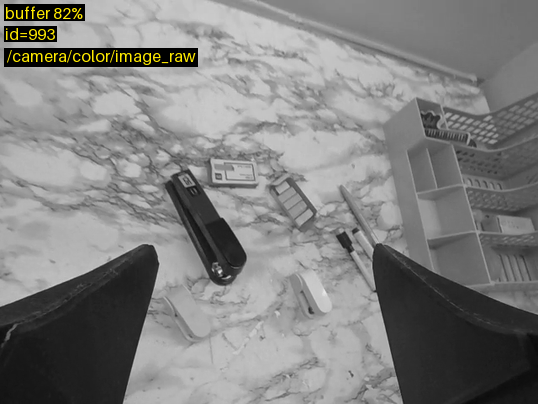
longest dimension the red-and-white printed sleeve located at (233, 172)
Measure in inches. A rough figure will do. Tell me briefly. around 3 inches
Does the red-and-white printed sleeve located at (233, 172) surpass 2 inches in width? No
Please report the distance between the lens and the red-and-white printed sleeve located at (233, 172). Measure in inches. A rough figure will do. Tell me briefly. It's roughly 20 inches from the lens.
